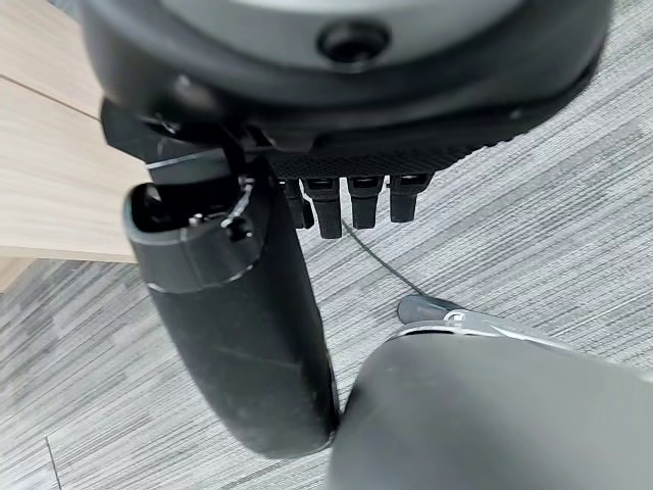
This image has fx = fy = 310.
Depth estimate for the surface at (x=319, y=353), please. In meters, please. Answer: about 0.085 m
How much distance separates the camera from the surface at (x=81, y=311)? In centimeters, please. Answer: about 83.6 cm
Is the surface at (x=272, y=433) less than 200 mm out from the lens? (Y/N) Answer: Y
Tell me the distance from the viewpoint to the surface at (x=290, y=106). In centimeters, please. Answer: about 4.9 cm
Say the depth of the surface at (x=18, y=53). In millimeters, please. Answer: about 475 mm
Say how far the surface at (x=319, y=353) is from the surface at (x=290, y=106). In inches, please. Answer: about 2.5 in
